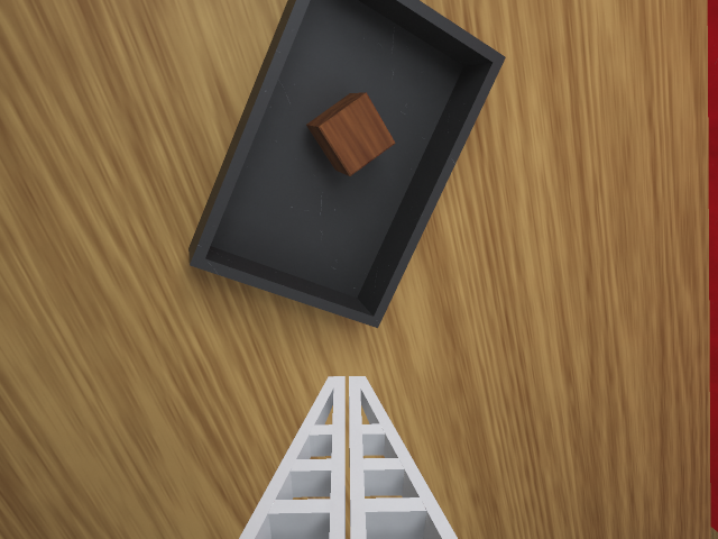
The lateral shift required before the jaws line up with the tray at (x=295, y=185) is 3.5cm to the left.
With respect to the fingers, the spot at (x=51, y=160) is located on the left.
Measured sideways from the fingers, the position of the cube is 0.4cm to the right.
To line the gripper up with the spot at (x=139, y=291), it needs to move 14.0cm to the left.
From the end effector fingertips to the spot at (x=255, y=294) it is 25.8cm.
